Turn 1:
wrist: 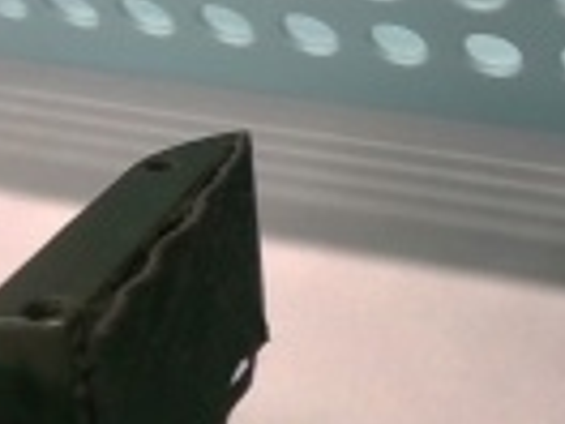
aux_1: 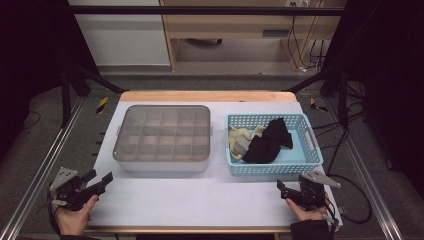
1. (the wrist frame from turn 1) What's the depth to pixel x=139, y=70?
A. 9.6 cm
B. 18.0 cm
B
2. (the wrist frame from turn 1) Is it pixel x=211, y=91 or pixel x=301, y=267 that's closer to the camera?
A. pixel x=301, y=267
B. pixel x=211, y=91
A
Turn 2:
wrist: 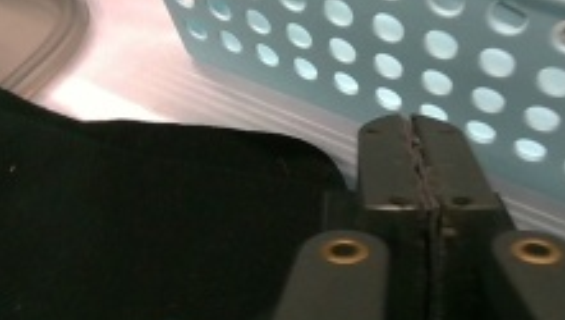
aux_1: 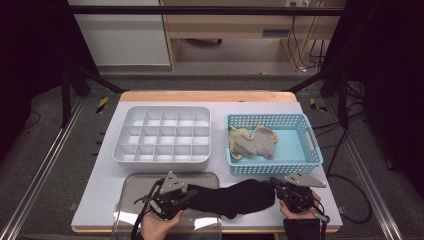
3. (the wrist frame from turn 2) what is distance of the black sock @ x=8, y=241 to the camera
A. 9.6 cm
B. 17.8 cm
B
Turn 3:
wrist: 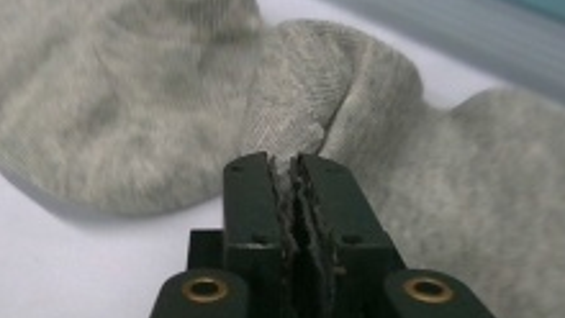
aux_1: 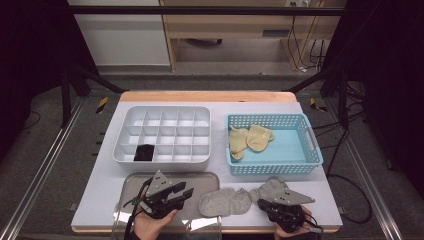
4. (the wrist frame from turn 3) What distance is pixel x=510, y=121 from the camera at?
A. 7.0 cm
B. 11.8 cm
B
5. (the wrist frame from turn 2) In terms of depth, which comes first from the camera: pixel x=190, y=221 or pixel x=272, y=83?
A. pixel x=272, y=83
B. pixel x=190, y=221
B
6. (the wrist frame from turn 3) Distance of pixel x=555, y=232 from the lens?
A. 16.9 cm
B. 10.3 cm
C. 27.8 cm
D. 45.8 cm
B
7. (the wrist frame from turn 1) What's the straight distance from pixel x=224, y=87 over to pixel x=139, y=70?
1.7 cm
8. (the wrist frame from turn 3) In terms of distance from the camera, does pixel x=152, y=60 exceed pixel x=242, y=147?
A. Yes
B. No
A
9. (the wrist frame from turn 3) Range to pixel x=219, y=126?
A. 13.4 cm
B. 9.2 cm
A
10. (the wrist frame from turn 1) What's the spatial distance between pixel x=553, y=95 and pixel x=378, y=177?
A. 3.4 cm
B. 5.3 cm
A
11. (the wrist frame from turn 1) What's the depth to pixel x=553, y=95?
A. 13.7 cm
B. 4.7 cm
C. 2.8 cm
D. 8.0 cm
A
